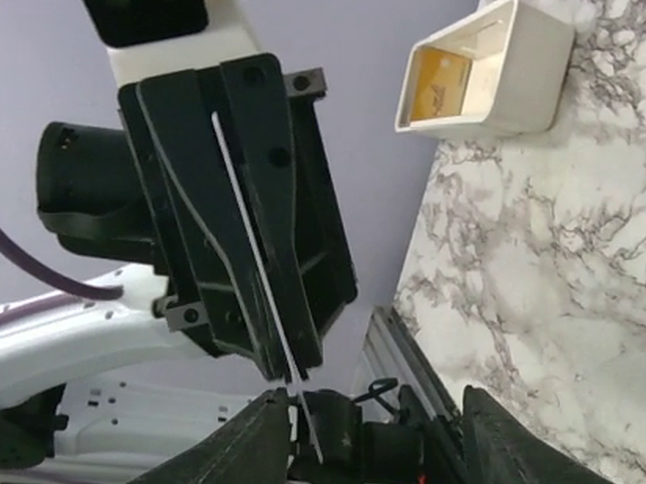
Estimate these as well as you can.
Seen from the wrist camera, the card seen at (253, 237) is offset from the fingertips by 4.0 cm left.
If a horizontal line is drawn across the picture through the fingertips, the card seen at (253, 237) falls above it.
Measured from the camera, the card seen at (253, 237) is 19.7 cm away.
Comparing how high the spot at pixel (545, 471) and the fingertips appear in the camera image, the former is lower.
